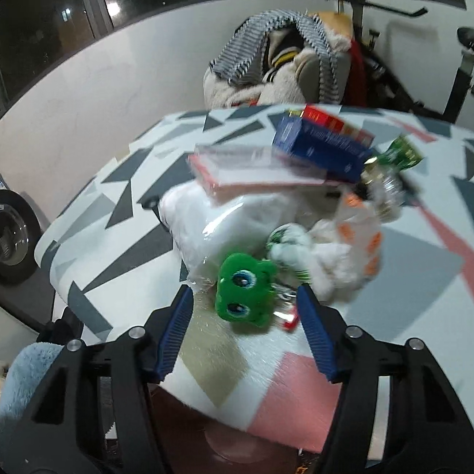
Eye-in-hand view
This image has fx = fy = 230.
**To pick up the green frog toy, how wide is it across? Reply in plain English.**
The physical width of the green frog toy comes out to 0.041 m.

